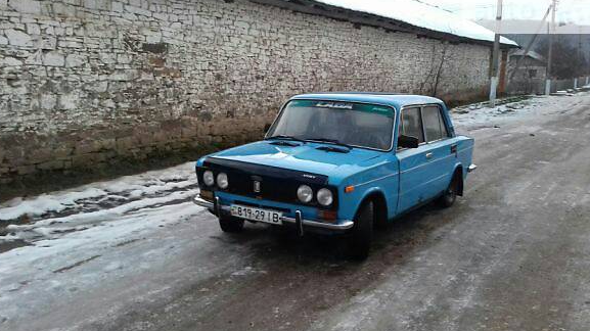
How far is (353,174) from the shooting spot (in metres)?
4.40

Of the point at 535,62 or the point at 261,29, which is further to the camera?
the point at 535,62

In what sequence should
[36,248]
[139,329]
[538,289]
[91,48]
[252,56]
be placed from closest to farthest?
1. [139,329]
2. [538,289]
3. [36,248]
4. [91,48]
5. [252,56]

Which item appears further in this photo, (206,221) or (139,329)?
(206,221)

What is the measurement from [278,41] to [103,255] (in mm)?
8920

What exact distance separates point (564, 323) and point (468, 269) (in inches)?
42.6

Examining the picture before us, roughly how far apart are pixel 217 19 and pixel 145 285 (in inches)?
303

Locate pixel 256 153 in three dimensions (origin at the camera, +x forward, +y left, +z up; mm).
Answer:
(4989, 377, 114)

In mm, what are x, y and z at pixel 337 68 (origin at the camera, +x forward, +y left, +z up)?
(15718, -1314, 2957)

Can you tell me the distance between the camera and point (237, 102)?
11736mm

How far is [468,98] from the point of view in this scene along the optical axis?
27604 millimetres

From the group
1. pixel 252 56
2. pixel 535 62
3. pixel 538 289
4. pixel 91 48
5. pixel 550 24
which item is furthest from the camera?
pixel 535 62

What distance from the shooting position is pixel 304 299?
13.1ft

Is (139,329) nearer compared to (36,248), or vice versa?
(139,329)

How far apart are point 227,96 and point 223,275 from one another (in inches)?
292

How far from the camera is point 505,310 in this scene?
153 inches

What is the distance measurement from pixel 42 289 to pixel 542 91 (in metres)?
45.6

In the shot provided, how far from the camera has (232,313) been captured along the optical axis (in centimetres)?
375

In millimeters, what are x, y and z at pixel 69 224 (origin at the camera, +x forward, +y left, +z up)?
(5950, 2608, -678)

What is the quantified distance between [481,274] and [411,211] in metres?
1.67

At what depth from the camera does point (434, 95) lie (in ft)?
76.3

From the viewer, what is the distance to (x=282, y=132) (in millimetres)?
5658

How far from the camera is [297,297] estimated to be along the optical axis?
4.02 metres
